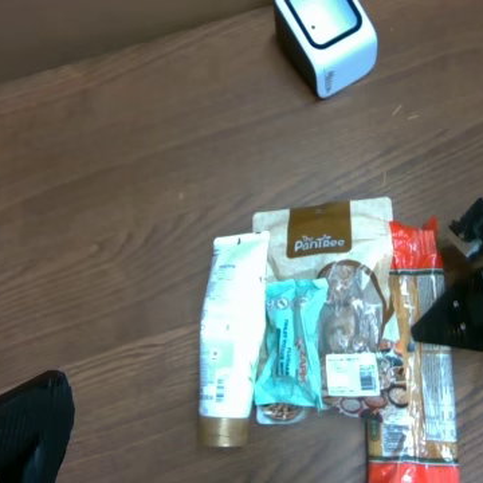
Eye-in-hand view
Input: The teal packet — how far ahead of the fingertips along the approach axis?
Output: 25.1 cm.
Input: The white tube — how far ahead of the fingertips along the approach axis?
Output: 29.8 cm.
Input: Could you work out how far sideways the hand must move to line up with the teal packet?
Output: Left 0.6 cm.
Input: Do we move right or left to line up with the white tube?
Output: Left.
